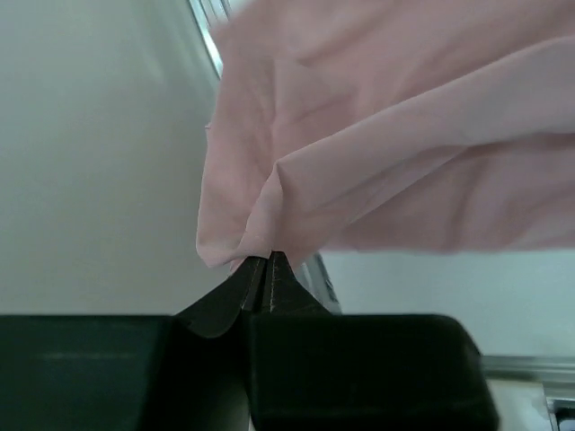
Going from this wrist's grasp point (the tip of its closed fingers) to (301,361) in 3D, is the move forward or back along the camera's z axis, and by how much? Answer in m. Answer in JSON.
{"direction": "back", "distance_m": 0.118}

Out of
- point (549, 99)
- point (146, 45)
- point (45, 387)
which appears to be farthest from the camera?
point (146, 45)

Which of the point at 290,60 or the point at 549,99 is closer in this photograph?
the point at 549,99

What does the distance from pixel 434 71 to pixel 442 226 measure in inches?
4.12

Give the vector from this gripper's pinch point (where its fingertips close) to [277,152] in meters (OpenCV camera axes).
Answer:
(0.003, -0.063, 0.094)

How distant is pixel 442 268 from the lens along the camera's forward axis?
0.930 feet

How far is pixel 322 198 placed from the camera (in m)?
0.183

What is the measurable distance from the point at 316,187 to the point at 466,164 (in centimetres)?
11.5

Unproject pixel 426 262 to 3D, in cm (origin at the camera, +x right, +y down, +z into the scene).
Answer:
(11.9, 3.6, 28.8)

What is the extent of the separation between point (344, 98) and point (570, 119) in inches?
5.03

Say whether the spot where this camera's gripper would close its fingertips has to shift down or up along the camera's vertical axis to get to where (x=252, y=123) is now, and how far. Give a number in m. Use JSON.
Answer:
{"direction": "up", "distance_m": 0.084}

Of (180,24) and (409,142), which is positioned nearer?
(409,142)

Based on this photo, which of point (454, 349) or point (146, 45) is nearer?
point (454, 349)

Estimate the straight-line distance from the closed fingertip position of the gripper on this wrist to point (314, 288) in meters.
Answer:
0.237

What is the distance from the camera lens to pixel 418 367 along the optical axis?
0.031 m

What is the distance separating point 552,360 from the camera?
274mm

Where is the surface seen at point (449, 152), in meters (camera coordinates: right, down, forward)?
(0.099, -0.039, 0.206)

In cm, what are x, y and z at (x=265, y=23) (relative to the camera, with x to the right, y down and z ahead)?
(-1.1, -14.1, 25.3)

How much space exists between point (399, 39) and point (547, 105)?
96mm

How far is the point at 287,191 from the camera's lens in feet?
0.567

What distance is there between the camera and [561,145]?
20.5cm

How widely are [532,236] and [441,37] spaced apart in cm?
14.0

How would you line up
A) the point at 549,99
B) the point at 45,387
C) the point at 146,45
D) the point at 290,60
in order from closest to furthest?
1. the point at 45,387
2. the point at 549,99
3. the point at 290,60
4. the point at 146,45

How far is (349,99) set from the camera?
0.245 m

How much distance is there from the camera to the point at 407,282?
11.91 inches

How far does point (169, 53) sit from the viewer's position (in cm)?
31.8

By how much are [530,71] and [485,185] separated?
8.0 cm
